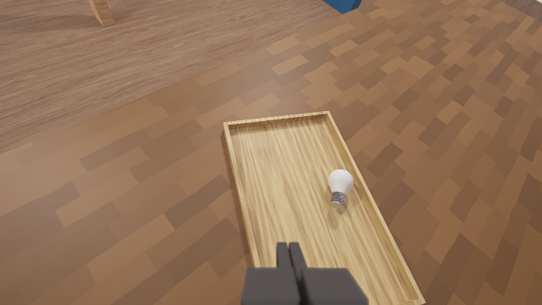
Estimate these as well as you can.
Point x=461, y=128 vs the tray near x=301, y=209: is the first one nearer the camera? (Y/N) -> N
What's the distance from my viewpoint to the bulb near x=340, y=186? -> 25.5 centimeters
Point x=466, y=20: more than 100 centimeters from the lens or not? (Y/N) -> N
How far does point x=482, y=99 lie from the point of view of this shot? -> 43.0 centimeters
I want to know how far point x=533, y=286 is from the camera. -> 25.9 centimeters
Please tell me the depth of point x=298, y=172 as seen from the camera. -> 28.2 centimeters
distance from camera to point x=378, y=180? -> 29.8 centimeters
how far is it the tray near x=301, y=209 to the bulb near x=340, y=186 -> 4.8 centimeters
